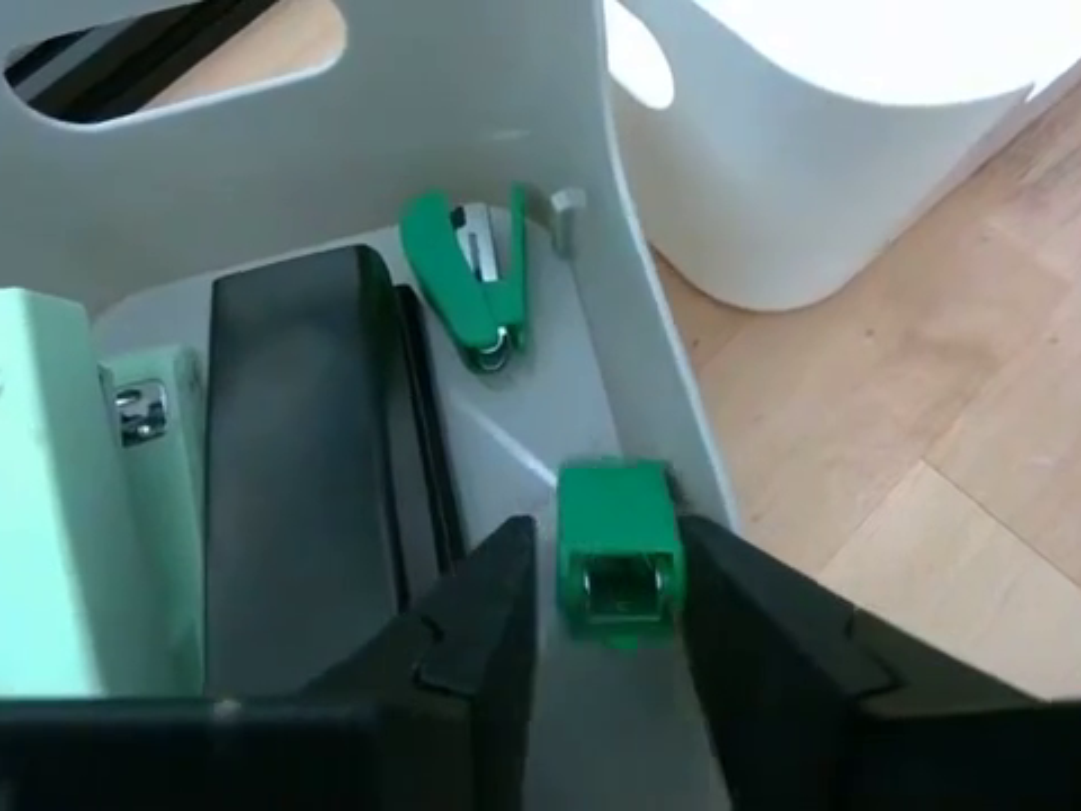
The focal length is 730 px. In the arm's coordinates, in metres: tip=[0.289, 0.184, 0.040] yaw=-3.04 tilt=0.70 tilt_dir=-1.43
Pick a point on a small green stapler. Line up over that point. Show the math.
Small green stapler: at (618, 541)
Spot straight below the gripper: (602, 539)
Offset right in the image ~ 0.002 m
Offset up in the image ~ -0.002 m
Image right, in the arm's axes = (cos(yaw), sin(yaw)) = (cos(-3.04), sin(-3.04)) = (-0.995, -0.101)
Image up, in the arm's axes = (-sin(yaw), cos(yaw)) = (0.101, -0.995)
Move = offset right * image right + offset up * image up = 0.002 * (-0.995, -0.101) + (-0.002) * (0.101, -0.995) = (-0.002, 0.002) m
New position = tip + move = (0.289, 0.184) + (-0.002, 0.002) = (0.287, 0.186) m
Length of the move = sqrt((-0.002)**2 + 0.002**2) = 0.003 m
Lined up to begin with (within 0.02 m)? 0.003 < 0.02, so yes
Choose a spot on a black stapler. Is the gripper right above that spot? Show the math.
Black stapler: at (307, 453)
Spot straight below the gripper: (602, 539)
Offset right in the image ~ -0.045 m
Offset up in the image ~ 0.014 m
Image right, in the arm's axes = (cos(yaw), sin(yaw)) = (cos(-3.04), sin(-3.04)) = (-0.995, -0.101)
Image up, in the arm's axes = (-sin(yaw), cos(yaw)) = (0.101, -0.995)
Move = offset right * image right + offset up * image up = -0.045 * (-0.995, -0.101) + 0.014 * (0.101, -0.995) = (0.046, -0.009) m
New position = tip + move = (0.289, 0.184) + (0.046, -0.009) = (0.335, 0.175) m
Length of the move = sqrt(0.046**2 + (-0.009)**2) = 0.047 m
Lined up (within 0.02 m)? 0.047 >= 0.02, so no
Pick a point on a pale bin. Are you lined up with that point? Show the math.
Pale bin: at (487, 102)
Spot straight below the gripper: (602, 539)
Offset right in the image ~ -0.020 m
Offset up in the image ~ 0.084 m
Image right, in the arm's axes = (cos(yaw), sin(yaw)) = (cos(-3.04), sin(-3.04)) = (-0.995, -0.101)
Image up, in the arm's axes = (-sin(yaw), cos(yaw)) = (0.101, -0.995)
Move = offset right * image right + offset up * image up = -0.020 * (-0.995, -0.101) + 0.084 * (0.101, -0.995) = (0.028, -0.082) m
New position = tip + move = (0.289, 0.184) + (0.028, -0.082) = (0.317, 0.102) m
Length of the move = sqrt(0.028**2 + (-0.082)**2) = 0.087 m
Lined up (within 0.02 m)? 0.087 >= 0.02, so no
